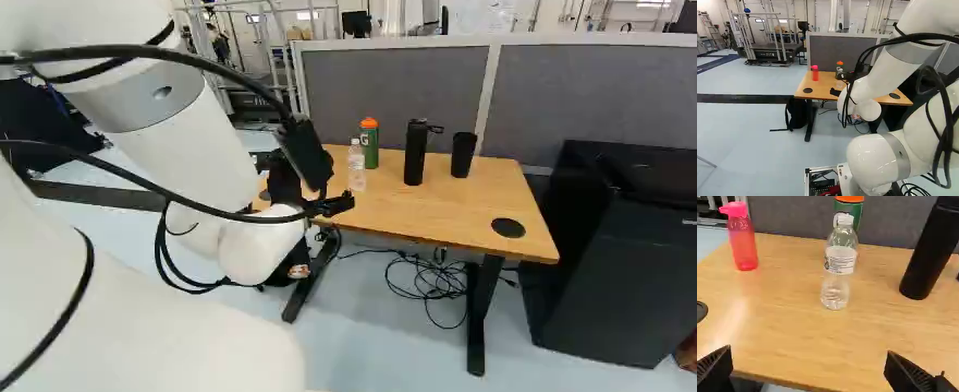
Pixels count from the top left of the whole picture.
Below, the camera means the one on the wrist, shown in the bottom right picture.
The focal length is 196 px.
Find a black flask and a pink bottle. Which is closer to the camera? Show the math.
Black flask: at (938, 240), depth: about 40.6 cm
Pink bottle: at (743, 236), depth: about 52.0 cm
Compare the depths: 40.6 < 52.0
Closer: black flask
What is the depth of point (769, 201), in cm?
75.1
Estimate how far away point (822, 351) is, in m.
0.37
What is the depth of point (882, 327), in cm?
42.5
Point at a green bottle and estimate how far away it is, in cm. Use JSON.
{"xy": [849, 206], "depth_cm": 47.8}
